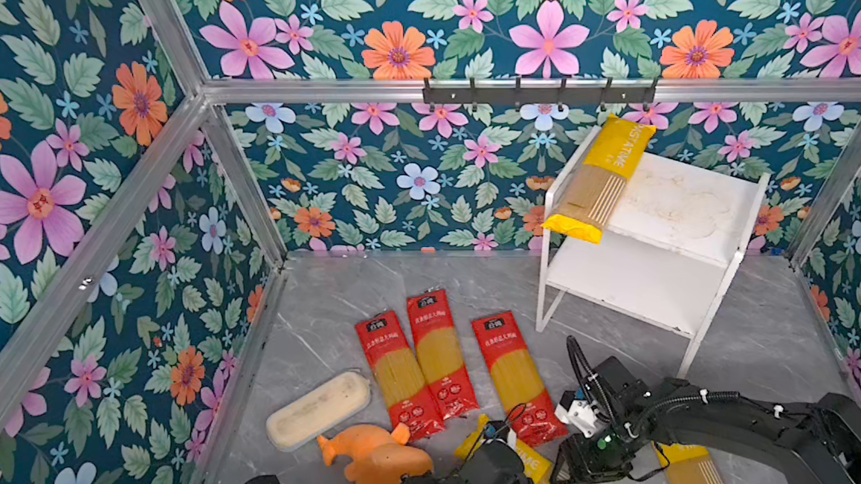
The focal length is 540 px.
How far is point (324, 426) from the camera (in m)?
0.942
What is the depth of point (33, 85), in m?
0.650
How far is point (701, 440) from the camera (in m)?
0.631
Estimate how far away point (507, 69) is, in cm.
93.5
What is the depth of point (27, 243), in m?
0.645
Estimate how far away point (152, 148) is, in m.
0.840
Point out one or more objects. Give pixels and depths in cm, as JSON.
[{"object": "black hook rail", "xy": [563, 96], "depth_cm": 94.2}, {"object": "white two-tier shelf", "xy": [676, 234], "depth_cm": 80.0}]
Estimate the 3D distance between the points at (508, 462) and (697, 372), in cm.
48.3
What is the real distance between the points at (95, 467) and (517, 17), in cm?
90.4
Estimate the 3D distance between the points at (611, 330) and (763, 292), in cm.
35.6
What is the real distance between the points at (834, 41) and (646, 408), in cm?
70.9
